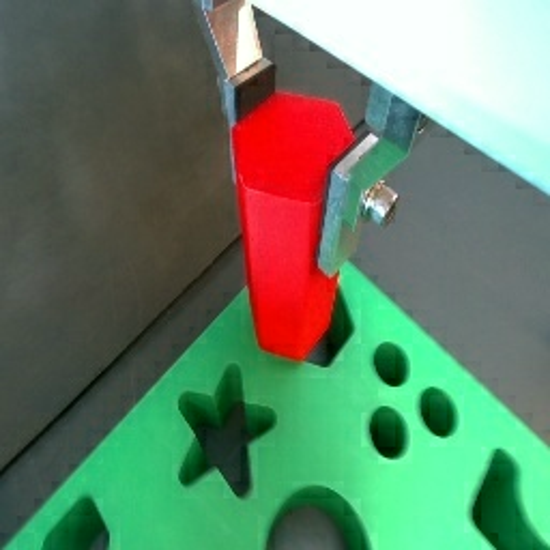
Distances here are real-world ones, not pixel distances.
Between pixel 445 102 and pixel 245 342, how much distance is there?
158 millimetres

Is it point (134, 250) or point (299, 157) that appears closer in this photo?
point (299, 157)

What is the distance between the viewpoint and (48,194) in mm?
220

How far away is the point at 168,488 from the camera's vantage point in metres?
0.172

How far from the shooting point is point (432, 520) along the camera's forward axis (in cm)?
16.6

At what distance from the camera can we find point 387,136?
104 mm

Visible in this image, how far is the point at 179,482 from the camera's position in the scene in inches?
6.82

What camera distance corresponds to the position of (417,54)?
0.073 meters

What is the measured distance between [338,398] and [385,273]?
0.128 metres

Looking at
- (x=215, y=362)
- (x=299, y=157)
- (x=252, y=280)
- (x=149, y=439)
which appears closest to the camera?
(x=299, y=157)

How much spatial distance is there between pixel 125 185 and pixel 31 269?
0.243ft

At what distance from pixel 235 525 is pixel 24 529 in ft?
0.337

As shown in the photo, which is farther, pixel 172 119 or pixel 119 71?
pixel 172 119

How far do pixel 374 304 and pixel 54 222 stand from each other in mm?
217

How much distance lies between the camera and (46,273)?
222 millimetres

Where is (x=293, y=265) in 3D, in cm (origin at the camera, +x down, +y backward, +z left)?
(-0.4, -13.6, -1.0)

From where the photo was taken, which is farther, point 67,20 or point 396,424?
point 67,20

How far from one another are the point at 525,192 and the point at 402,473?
0.288m

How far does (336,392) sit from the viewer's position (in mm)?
195

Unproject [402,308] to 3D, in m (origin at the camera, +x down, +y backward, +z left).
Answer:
(0.019, -0.277, -0.111)

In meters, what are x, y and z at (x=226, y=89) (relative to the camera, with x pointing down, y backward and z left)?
(-0.054, -0.129, 0.016)

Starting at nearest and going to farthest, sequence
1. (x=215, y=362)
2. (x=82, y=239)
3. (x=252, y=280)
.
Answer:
1. (x=252, y=280)
2. (x=215, y=362)
3. (x=82, y=239)

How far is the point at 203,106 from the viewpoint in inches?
10.81
